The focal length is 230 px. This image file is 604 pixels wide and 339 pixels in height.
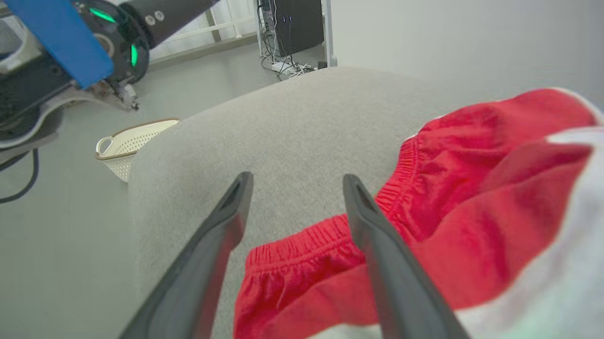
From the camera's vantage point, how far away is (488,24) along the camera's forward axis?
1.627 feet

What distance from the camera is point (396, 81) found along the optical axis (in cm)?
39.4

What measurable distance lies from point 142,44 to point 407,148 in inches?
7.54

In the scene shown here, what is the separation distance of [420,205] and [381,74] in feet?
1.177

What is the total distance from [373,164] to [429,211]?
84 millimetres

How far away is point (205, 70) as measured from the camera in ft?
7.247

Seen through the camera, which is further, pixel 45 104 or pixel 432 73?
pixel 432 73

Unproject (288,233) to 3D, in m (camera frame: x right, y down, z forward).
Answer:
(-0.010, 0.053, 0.182)

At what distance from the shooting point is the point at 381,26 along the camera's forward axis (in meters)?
0.737

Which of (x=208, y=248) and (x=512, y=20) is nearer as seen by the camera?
(x=208, y=248)

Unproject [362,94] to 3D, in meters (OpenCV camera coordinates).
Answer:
(0.097, -0.113, 0.357)

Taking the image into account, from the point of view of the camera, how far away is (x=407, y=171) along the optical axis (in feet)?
0.560

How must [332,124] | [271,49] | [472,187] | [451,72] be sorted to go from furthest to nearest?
1. [271,49]
2. [451,72]
3. [332,124]
4. [472,187]

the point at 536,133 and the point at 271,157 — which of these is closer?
the point at 536,133

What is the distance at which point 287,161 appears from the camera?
25.2 cm

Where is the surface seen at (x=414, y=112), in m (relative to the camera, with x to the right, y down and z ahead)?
(0.143, -0.069, 0.288)

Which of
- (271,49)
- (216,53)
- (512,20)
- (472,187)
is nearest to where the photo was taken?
(472,187)

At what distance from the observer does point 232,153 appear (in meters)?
0.289

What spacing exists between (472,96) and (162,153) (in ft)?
1.455

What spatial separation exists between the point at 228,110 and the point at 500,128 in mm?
374

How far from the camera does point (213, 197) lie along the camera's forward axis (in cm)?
23.7

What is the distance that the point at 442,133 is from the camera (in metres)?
0.173
